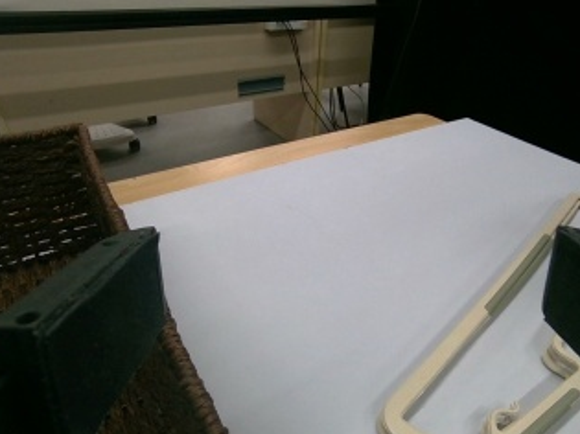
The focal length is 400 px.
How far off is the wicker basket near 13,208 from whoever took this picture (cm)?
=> Approximately 33.6 cm.
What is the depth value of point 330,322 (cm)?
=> Approximately 31.7 cm.
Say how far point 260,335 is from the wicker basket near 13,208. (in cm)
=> Approximately 22.6 cm.
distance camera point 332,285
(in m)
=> Approximately 0.351 m.
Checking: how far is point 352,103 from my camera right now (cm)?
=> Approximately 220.8 cm.
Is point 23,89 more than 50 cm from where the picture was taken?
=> Yep.
